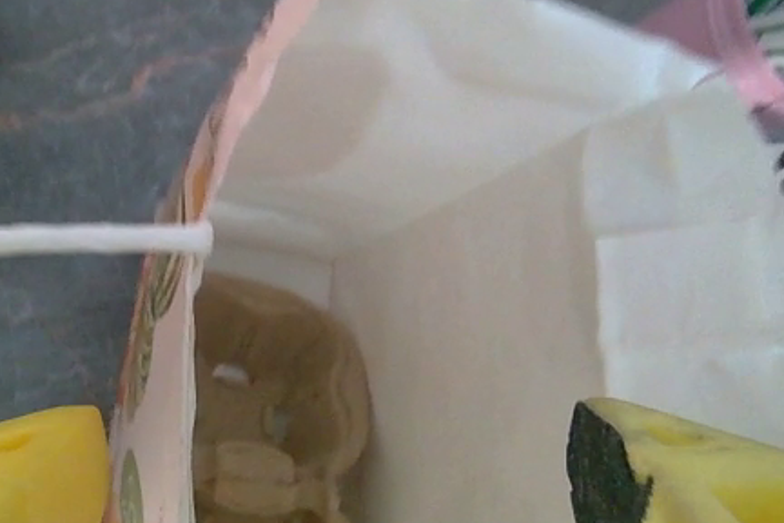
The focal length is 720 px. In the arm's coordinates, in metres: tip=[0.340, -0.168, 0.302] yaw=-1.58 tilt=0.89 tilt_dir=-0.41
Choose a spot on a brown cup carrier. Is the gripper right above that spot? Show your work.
Brown cup carrier: pixel (284, 398)
Going straight down, the gripper lands at: (80, 431)
Offset right in the picture ≈ 0.099 m
Offset up in the picture ≈ 0.016 m
Picture right, in the arm's axes = (cos(yaw), sin(yaw)) = (cos(-1.58), sin(-1.58)) = (-0.009, -1.000)
Picture up, in the arm's axes = (-sin(yaw), cos(yaw)) = (1.000, -0.009)
Move = offset right × picture right + offset up × picture up = 0.099 × (-0.009, -1.000) + 0.016 × (1.000, -0.009) = (0.015, -0.099) m
Target = tip + move = (0.340, -0.168) + (0.015, -0.099) = (0.355, -0.267) m
Length of the move = √(0.015² + (-0.099)²) = 0.100 m
Lined up (within 0.02 m)? 0.100 ≥ 0.02, so no
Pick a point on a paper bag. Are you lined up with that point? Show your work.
Paper bag: pixel (489, 173)
Going straight down, the gripper lands at: (80, 431)
Offset right in the picture ≈ 0.118 m
Offset up in the picture ≈ 0.091 m
Picture right, in the arm's axes = (cos(yaw), sin(yaw)) = (cos(-1.58), sin(-1.58)) = (-0.009, -1.000)
Picture up, in the arm's axes = (-sin(yaw), cos(yaw)) = (1.000, -0.009)
Move = offset right × picture right + offset up × picture up = 0.118 × (-0.009, -1.000) + 0.091 × (1.000, -0.009) = (0.090, -0.119) m
Target = tip + move = (0.340, -0.168) + (0.090, -0.119) = (0.430, -0.287) m
Length of the move = √(0.090² + (-0.119)²) = 0.149 m
Lined up (within 0.02 m)? 0.149 ≥ 0.02, so no
